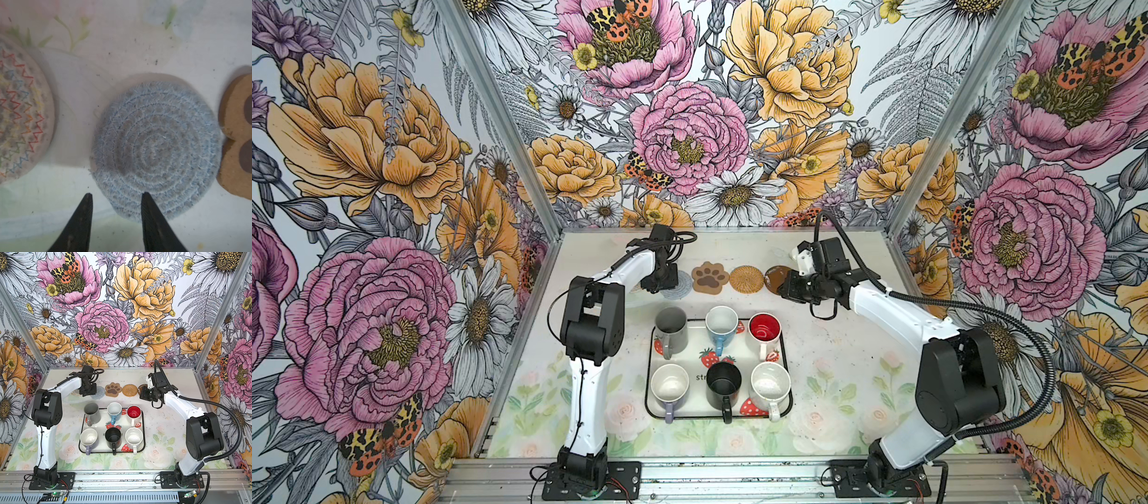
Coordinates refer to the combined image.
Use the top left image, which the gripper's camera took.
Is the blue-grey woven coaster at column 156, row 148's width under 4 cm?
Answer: no
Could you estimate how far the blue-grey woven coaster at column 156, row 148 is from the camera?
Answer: about 11.2 cm
